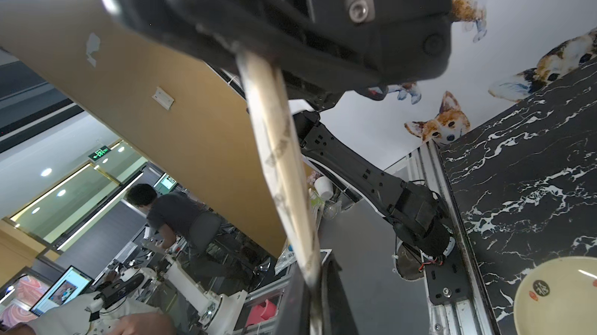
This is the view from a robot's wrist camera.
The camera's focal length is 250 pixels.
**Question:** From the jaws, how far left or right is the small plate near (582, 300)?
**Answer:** right by 31.7 cm

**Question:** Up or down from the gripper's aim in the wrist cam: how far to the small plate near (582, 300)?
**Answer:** down by 21.7 cm

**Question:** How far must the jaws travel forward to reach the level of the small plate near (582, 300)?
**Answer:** 12.6 cm

